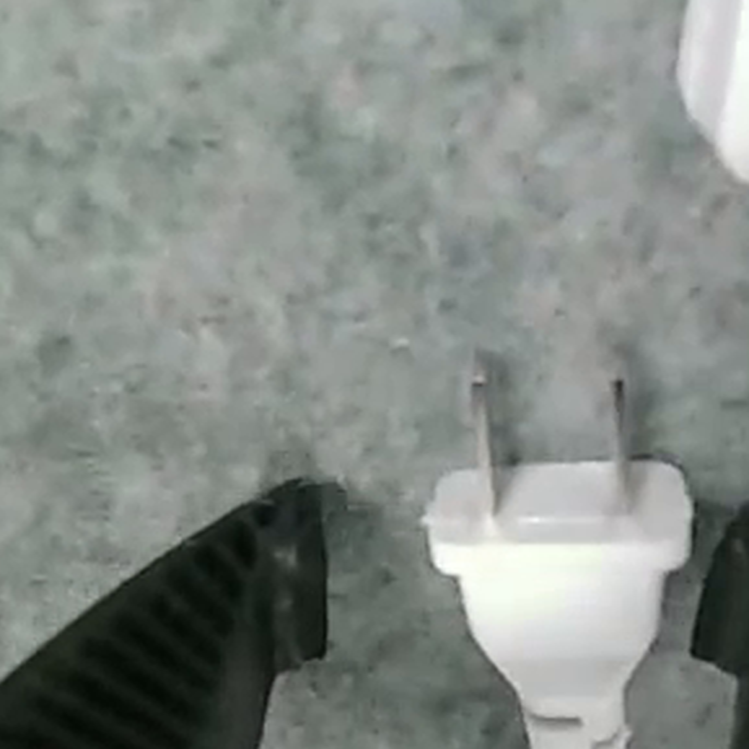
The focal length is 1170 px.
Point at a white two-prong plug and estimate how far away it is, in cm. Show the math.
Pixel: (558, 550)
Endpoints: (431, 554), (659, 615)
Size in pixels = √((659 - 431)² + (615 - 554)²) = 236 px
True size ≈ 2.6 cm
Distance from the camera = focal length · true size / size in pixels = 1170 · 2.6 / 236 = 12.9 cm
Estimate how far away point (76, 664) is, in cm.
9.8
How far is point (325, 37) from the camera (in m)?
0.111
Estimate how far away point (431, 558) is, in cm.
13.4
